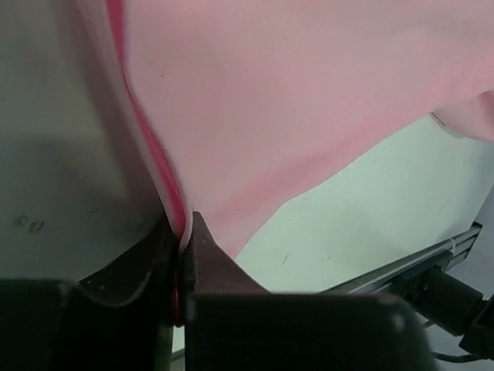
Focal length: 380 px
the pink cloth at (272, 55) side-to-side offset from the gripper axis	right: 34 mm
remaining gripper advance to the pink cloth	46 mm
